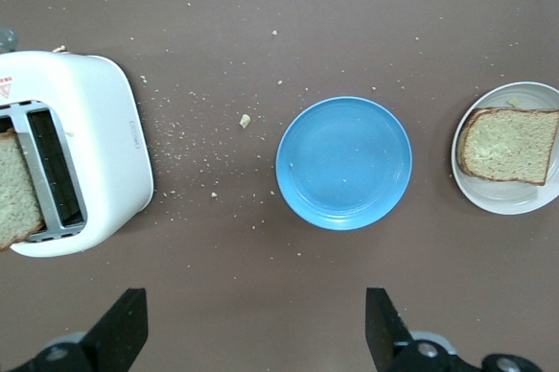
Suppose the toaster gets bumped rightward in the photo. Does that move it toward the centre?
yes
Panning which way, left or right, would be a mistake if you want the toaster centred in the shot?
right
